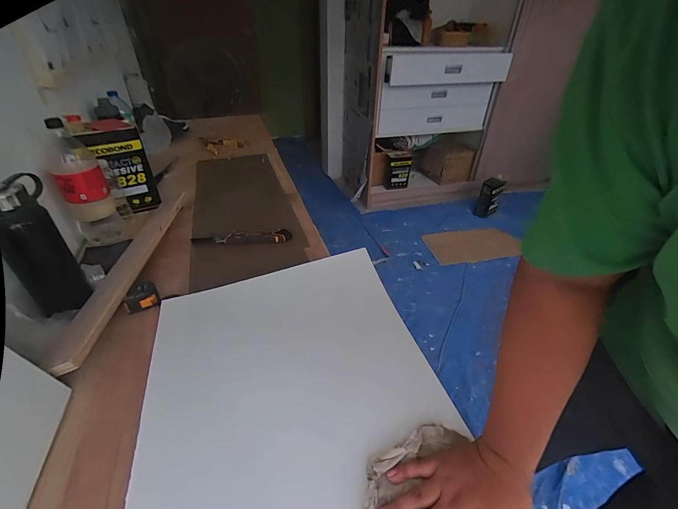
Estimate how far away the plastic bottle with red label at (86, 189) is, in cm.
79.4
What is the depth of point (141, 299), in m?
0.641
